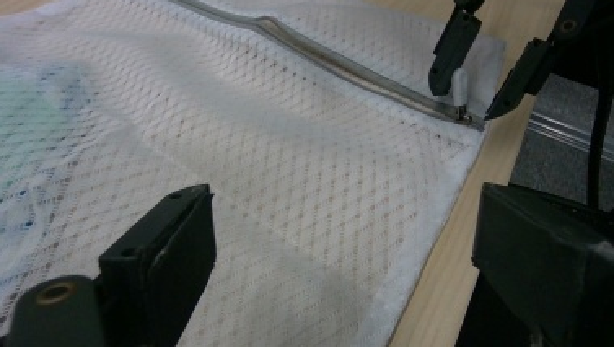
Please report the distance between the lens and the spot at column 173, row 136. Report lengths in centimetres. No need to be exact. 18
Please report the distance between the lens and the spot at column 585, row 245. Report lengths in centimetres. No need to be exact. 6
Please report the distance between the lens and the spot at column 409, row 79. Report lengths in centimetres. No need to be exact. 21
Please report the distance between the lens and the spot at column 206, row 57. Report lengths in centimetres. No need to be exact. 22
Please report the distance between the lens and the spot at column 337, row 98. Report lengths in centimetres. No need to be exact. 20
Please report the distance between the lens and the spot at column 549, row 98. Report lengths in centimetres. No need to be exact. 98
